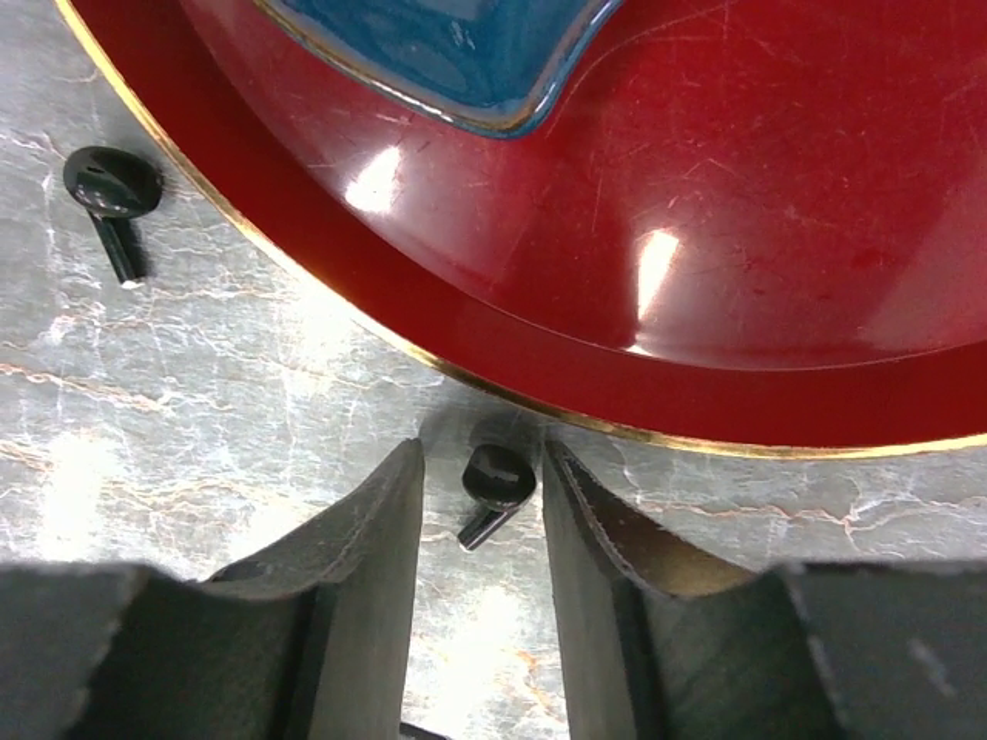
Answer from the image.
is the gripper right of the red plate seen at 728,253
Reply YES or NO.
NO
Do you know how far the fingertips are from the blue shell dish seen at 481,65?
Approximately 8.8 cm.
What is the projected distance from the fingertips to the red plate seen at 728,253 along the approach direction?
About 2.2 cm along the axis.
